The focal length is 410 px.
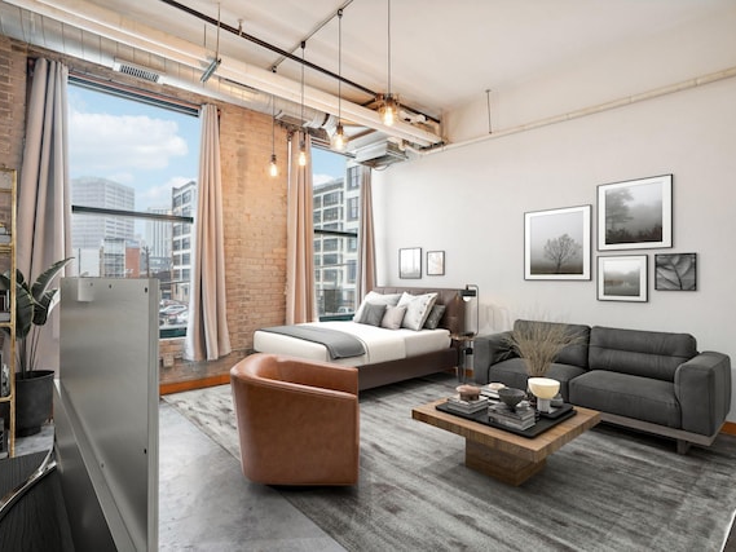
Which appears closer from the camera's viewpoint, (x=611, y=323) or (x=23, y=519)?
(x=23, y=519)

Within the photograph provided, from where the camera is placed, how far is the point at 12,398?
2637mm

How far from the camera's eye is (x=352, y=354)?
4.05 meters

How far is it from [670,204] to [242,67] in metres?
4.13

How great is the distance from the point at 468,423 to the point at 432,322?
2572 mm

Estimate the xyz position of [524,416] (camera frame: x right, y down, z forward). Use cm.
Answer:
(94, 85, 248)

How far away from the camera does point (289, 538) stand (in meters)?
2.01

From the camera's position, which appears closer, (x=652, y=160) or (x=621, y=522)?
(x=621, y=522)

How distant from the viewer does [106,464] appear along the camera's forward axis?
1.79 feet

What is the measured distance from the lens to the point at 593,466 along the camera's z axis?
9.32 feet

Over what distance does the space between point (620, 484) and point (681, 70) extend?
11.9ft

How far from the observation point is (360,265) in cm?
633

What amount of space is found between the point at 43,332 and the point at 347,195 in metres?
4.30

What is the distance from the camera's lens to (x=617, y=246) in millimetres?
4138

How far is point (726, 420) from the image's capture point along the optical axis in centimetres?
356

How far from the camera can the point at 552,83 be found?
4644 mm

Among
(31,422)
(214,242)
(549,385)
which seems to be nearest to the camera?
(549,385)

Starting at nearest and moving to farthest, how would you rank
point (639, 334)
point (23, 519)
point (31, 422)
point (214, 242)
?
point (23, 519) → point (31, 422) → point (639, 334) → point (214, 242)

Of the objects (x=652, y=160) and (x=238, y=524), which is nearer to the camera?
(x=238, y=524)

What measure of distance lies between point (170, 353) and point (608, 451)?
4241 mm

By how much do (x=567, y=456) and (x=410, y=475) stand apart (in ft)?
3.93

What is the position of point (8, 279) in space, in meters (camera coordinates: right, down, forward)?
(-2.58, 0.03, 2.84)

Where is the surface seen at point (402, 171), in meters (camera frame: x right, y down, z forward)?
(0.53, -1.60, 6.26)
